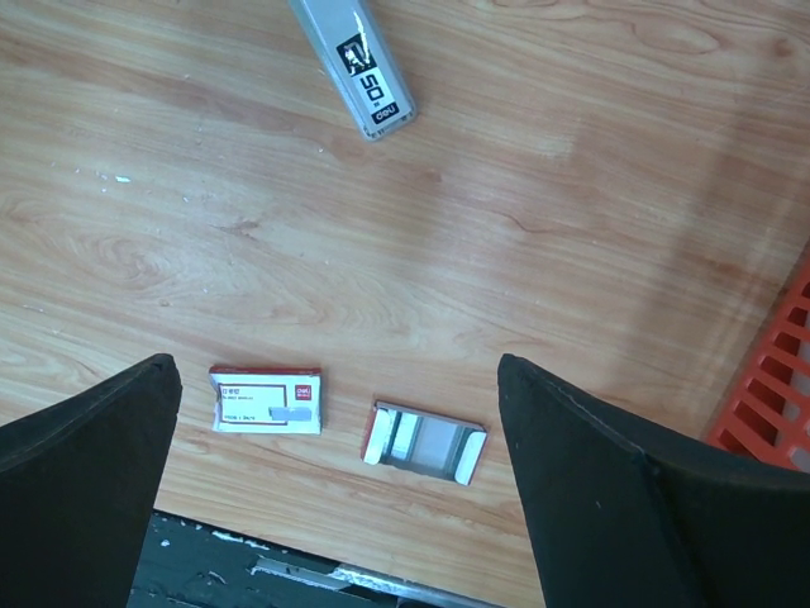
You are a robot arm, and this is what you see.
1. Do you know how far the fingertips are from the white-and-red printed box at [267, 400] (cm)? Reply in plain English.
Distance from the claw tips to the white-and-red printed box at [267, 400] is estimated at 18.9 cm.
